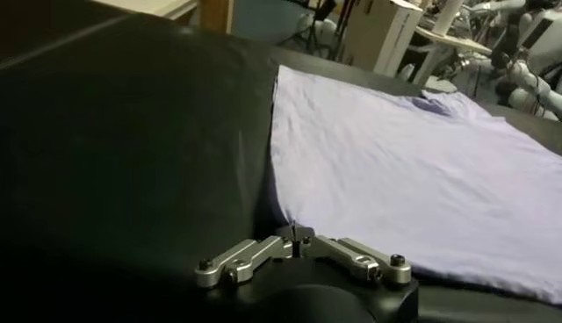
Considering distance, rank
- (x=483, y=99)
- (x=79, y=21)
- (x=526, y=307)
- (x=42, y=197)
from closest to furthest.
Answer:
(x=42, y=197), (x=526, y=307), (x=79, y=21), (x=483, y=99)

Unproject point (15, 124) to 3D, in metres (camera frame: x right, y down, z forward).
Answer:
(-0.265, -0.038, 0.286)

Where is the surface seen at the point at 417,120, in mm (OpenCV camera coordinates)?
(248, -75, 521)

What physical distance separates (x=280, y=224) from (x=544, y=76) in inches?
89.28

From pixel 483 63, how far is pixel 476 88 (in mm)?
1904

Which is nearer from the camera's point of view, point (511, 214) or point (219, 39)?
point (511, 214)

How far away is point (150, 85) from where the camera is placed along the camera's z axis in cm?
40.2

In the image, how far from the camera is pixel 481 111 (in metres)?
0.622

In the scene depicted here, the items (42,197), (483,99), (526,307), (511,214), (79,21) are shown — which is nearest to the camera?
(42,197)

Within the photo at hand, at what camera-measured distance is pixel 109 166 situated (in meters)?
0.271

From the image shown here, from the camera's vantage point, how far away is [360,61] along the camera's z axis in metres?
1.568

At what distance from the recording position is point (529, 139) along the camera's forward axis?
0.571m

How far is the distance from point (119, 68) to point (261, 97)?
0.210m

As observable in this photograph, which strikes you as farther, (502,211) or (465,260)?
(502,211)

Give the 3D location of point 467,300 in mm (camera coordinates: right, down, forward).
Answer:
(162, 120, 248)

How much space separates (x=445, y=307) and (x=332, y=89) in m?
0.395

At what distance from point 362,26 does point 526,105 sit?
3.897 feet

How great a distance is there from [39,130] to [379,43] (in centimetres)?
137.9

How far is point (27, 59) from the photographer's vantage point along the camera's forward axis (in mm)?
383

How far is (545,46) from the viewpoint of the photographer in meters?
1.678

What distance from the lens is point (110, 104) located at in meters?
0.348

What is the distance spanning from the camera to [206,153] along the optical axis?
1.046 ft
